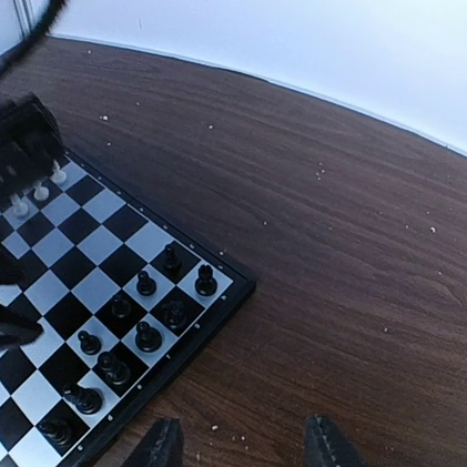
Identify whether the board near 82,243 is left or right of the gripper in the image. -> The board near 82,243? left.
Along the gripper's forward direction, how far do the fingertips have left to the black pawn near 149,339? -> 0.147 meters along the approach axis.
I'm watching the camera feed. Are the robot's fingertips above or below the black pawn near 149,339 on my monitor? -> The robot's fingertips appear below the black pawn near 149,339 in the image.
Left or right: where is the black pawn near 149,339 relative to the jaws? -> Hmm, left.
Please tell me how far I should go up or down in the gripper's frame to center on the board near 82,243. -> The gripper should go 0.047 meters down.
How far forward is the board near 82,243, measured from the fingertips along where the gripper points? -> Approximately 0.223 meters.
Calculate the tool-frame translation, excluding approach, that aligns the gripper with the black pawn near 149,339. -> It's 0.067 meters left and 0.088 meters down.
